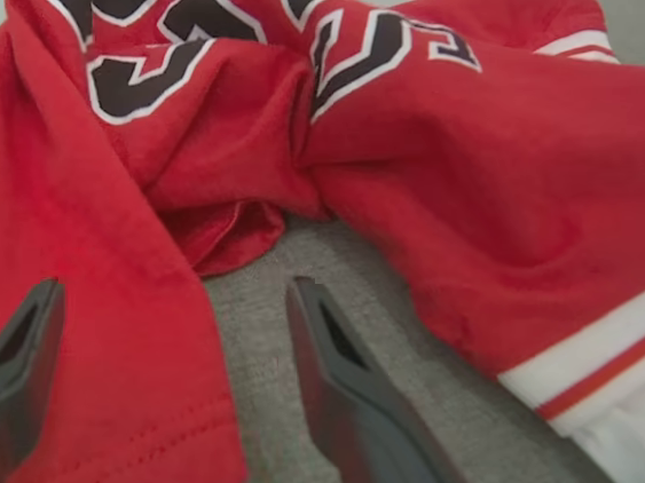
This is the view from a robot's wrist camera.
A string stretched from the spot at pixel 488,73 to the spot at pixel 13,100 would measure 5.2 inches.
Going straight from the spot at pixel 367,74 to the spot at pixel 233,228 covers 2.4 inches.
The distance from the camera to the spot at pixel 13,100 is 5.8 inches.
The picture puts the spot at pixel 488,73 at a depth of 6.6 inches.
